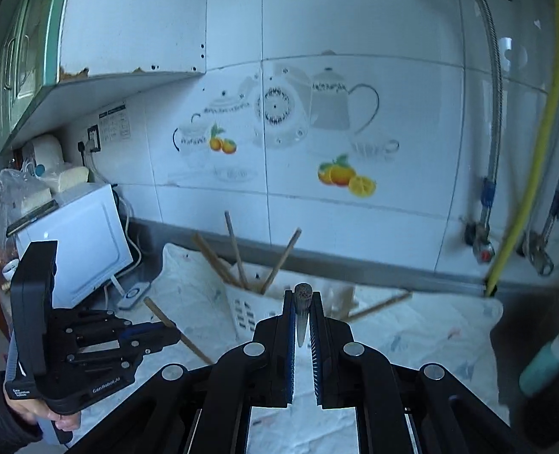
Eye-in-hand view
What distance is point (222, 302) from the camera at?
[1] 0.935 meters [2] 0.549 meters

2

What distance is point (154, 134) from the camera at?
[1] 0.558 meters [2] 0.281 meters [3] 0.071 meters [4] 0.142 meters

1

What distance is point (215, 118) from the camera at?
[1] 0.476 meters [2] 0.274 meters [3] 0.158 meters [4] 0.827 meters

1

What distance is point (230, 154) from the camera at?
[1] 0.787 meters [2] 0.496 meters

2

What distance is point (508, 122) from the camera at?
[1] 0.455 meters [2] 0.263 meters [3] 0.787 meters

2

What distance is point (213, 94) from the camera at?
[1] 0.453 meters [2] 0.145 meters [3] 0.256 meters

1

